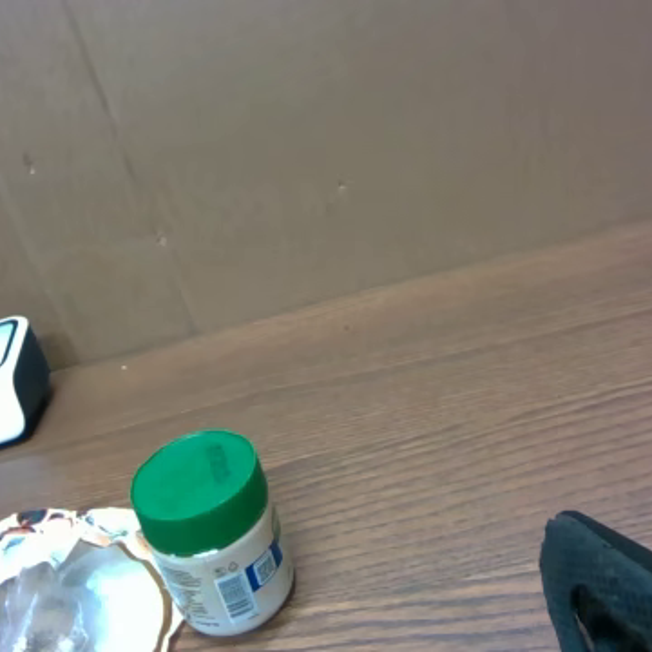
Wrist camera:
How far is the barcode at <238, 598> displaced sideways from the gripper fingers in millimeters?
left by 13 millimetres
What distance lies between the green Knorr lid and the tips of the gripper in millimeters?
197 millimetres
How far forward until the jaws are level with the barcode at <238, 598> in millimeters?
131 millimetres
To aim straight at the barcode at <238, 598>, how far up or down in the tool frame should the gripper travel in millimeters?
down by 168 millimetres
